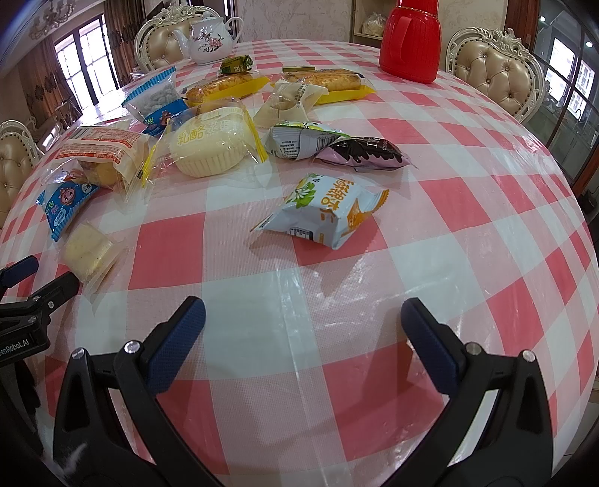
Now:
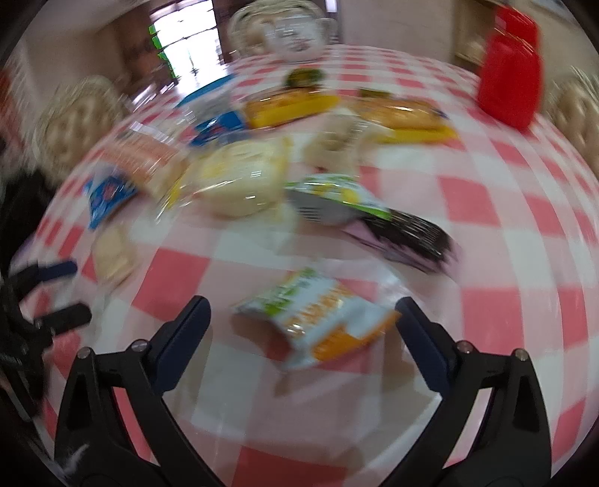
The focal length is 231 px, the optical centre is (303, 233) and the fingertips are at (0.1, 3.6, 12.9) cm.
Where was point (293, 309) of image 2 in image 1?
[320, 194]
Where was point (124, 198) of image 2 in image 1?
[84, 199]
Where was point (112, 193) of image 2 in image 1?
[71, 197]
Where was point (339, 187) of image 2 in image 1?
[306, 125]
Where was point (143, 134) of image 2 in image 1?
[98, 127]
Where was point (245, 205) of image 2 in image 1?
[224, 160]
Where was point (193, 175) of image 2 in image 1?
[165, 148]
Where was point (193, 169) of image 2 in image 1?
[163, 143]
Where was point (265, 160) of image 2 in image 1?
[236, 118]
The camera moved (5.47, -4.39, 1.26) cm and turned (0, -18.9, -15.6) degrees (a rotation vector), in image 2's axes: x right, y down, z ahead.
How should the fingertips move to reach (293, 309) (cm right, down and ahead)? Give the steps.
Same point in image 1: (320, 194)
Lens distortion: small
Without the rotation = (320, 194) rotated by (0, 18.9, 15.6) degrees = (412, 208)
Disparity in x = 412 - 293 = 119 px
Pixels from centre = 412 - 303 = 109 px
Depth = (focal length * move right - pixels from centre * move ahead) / disparity = (231 * 5.47 - 109 * 1.26) / 119 = (1263.57 - 137.34) / 119 = 1126.23 / 119 = 9.5 cm
Right of the camera = (x - centre x) * depth / focal length = (293 - 303) * 9.5 / 231 = -0.4 cm
Down from the camera = (y - centre y) * depth / focal length = (309 - 233) * 9.5 / 231 = 3.1 cm
Offset = (right, down, depth) - fingertips = (-0.4, 3.1, 9.5) - (0.1, 3.6, 12.9) = (-0.5, -0.5, -3.4) cm
Between the fingers? maybe
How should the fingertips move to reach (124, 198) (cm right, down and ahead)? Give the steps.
Same point in image 1: (84, 199)
Lens distortion: too large to triangulate
Estimated depth ~ 19.6 cm
Right of the camera ~ -19.8 cm
Down from the camera ~ -3.9 cm
Offset = (right, down, depth) - fingertips = (-19.8, -3.9, 19.6) - (0.1, 3.6, 12.9) = (-19.9, -7.5, 6.7) cm
Between the fingers? no
